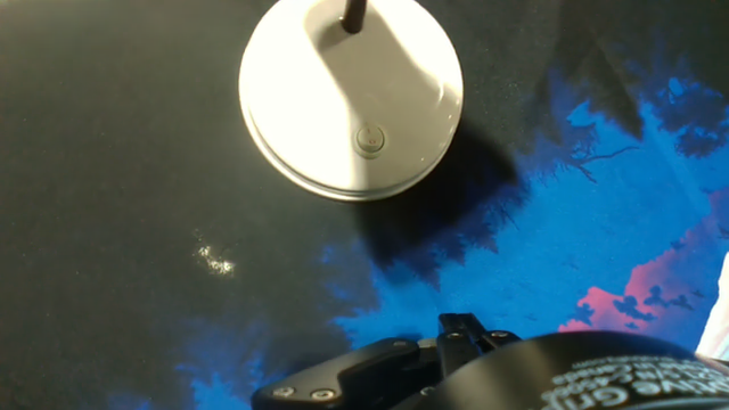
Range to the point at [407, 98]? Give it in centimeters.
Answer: Roughly 32.0 cm.
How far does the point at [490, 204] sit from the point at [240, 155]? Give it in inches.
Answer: They're about 6.6 in apart.
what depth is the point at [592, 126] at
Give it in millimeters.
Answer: It's about 377 mm away.
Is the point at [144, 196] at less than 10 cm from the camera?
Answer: No.
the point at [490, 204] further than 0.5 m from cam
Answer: No.
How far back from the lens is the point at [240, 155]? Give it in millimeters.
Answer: Maybe 321 mm.
